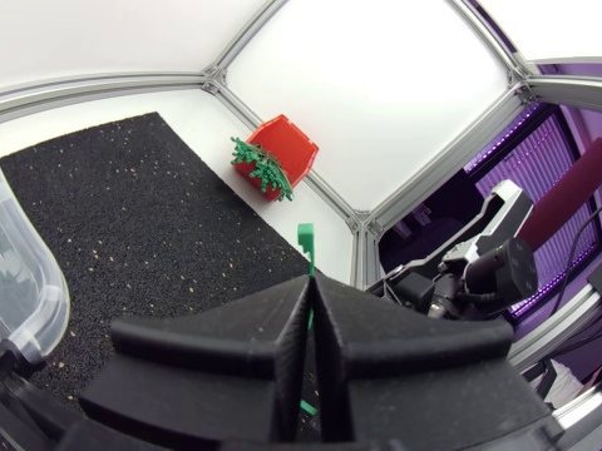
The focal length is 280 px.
**distance from camera to the spot at x=158, y=26 (inches)?**
17.1 inches

**Check which of the spot at x=172, y=140 and the spot at x=275, y=127 is farther from the camera.**
the spot at x=275, y=127

**Quick one: depth of the spot at x=143, y=147 (inches)?**
16.8 inches

**What is the distance between the camera and the spot at x=129, y=203 (inches)?**
13.5 inches

